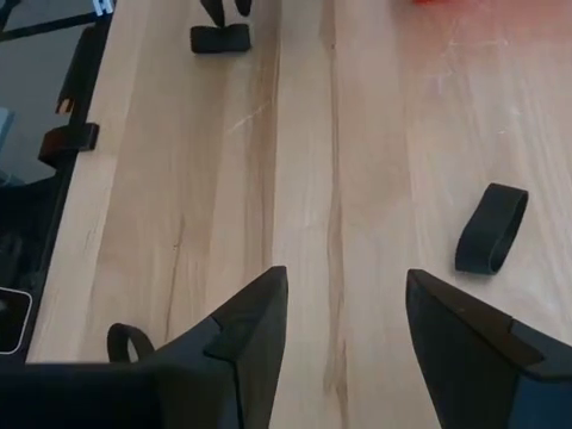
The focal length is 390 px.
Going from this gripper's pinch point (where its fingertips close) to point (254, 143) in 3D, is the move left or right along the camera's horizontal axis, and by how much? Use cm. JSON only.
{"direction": "left", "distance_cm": 4.2}

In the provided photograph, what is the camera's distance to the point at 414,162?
9.92 inches

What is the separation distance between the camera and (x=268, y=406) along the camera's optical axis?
0.280 ft

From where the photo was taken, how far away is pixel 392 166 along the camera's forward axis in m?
0.26

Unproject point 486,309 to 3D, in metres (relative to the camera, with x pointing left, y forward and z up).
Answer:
(-0.042, 0.077, -0.020)

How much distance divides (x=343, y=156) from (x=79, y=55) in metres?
0.30

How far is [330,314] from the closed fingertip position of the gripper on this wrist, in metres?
0.13

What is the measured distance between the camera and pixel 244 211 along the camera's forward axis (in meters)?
0.28

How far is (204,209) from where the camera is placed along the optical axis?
0.29 meters

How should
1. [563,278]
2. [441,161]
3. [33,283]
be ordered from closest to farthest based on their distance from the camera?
[563,278] < [441,161] < [33,283]

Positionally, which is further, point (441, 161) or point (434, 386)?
point (441, 161)

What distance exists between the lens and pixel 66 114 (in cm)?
36.8

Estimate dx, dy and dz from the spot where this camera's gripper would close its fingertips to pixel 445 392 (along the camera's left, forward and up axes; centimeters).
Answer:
(-1.5, -2.8, -1.9)

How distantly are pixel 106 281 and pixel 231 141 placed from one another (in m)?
0.14

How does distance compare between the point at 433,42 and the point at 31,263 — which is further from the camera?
the point at 31,263

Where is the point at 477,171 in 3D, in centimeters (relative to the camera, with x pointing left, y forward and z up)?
(-12.2, 23.7, 2.8)

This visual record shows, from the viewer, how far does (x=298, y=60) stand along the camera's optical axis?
0.31m

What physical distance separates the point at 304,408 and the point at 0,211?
30.8cm

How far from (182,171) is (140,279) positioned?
0.09 m

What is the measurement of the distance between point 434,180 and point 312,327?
4.76 inches

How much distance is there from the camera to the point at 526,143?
233 mm

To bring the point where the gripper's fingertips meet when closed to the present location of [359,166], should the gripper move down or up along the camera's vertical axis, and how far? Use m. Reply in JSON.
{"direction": "up", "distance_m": 0.052}

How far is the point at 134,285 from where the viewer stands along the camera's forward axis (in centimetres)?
28.2

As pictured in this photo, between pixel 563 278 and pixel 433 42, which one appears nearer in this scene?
pixel 563 278

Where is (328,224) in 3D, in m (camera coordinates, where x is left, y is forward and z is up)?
(-0.028, 0.254, -0.007)

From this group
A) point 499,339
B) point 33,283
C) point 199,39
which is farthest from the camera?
point 199,39

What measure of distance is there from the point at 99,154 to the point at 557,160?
34.5cm
